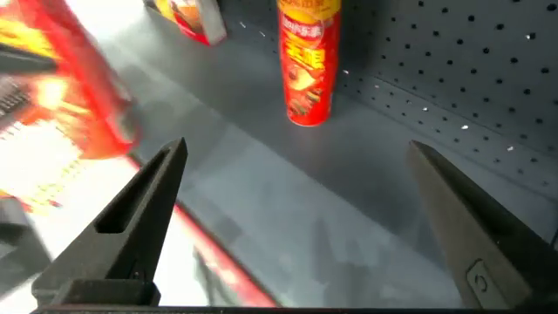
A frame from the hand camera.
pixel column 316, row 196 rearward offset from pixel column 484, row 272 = 296 millimeters
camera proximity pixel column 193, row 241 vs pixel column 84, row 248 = pixel column 84, row 248
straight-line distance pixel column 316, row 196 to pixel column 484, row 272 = 297 millimeters
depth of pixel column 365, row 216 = 351 millimeters
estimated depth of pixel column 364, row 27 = 355 millimeters
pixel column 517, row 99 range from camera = 295 millimeters
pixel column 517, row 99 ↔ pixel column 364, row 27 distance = 185 millimeters
